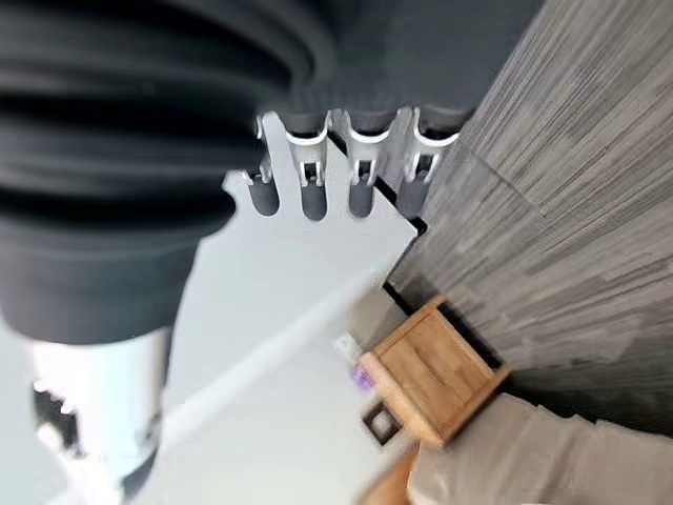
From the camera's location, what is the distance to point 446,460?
3.804ft

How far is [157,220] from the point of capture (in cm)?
8.2

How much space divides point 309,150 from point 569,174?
0.78 metres

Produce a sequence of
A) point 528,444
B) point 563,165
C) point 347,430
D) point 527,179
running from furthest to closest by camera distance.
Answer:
point 347,430
point 528,444
point 527,179
point 563,165

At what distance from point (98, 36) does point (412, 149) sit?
9.8cm

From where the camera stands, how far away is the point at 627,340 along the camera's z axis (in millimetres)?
799

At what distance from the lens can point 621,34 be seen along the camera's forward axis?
1.662 ft

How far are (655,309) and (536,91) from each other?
0.53m

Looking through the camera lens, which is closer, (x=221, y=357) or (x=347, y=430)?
(x=221, y=357)

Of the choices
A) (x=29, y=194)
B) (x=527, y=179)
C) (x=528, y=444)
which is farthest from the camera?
(x=528, y=444)

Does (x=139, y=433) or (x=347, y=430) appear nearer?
(x=139, y=433)

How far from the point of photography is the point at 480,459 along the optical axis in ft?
3.33

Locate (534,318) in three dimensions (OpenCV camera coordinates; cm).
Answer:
(64.3, 14.9, 100.1)

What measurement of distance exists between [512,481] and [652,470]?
348 millimetres

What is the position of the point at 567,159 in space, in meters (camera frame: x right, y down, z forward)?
(0.505, -0.223, 0.681)

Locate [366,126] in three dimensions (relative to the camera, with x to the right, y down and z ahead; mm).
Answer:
(16, -50, 118)

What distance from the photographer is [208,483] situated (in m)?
1.26

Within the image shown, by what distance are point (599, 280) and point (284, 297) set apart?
0.81 meters

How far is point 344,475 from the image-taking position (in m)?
1.31

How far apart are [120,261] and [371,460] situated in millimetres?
1493

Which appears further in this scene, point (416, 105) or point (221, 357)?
point (221, 357)

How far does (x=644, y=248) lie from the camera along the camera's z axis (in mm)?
658

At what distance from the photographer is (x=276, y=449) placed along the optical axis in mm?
1327
